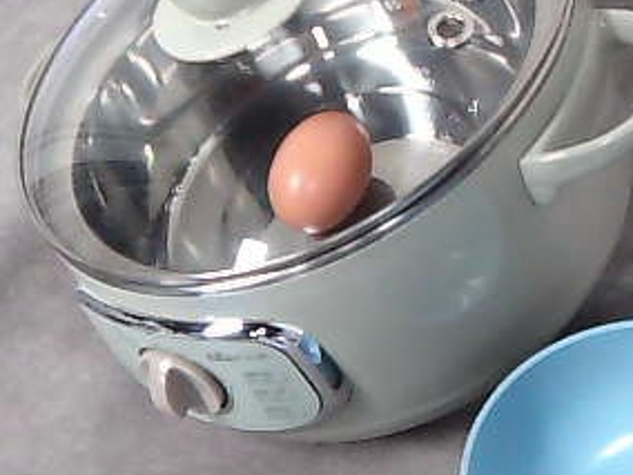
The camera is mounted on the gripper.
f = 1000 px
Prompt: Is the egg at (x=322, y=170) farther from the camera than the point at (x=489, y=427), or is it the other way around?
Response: egg at (x=322, y=170)

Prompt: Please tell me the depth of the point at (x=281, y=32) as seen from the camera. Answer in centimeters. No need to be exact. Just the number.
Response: 49

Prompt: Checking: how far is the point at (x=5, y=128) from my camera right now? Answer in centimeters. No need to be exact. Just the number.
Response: 71

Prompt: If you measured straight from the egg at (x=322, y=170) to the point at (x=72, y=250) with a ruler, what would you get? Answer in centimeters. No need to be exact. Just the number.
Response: 11

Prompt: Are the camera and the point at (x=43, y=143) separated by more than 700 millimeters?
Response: No

